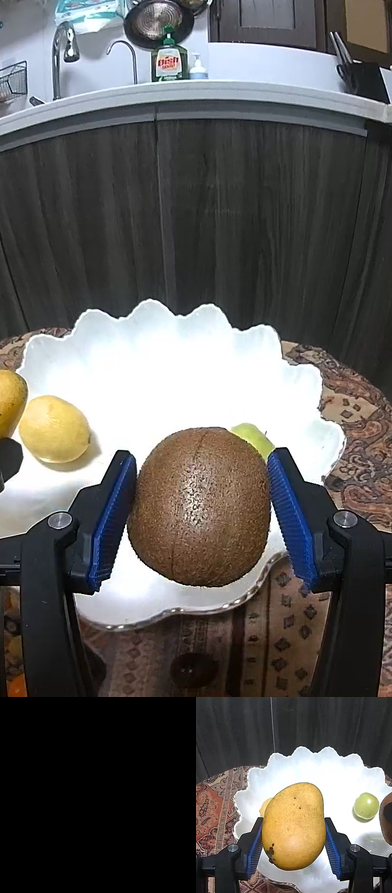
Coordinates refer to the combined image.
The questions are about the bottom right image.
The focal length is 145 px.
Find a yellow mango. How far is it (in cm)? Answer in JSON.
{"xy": [294, 826], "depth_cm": 8.8}
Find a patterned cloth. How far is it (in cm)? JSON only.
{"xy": [206, 803], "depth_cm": 28.0}
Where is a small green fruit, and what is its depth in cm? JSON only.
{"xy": [366, 805], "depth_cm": 22.0}
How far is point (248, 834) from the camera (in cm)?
8.9
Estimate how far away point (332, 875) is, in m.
0.174
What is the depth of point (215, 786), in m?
0.318
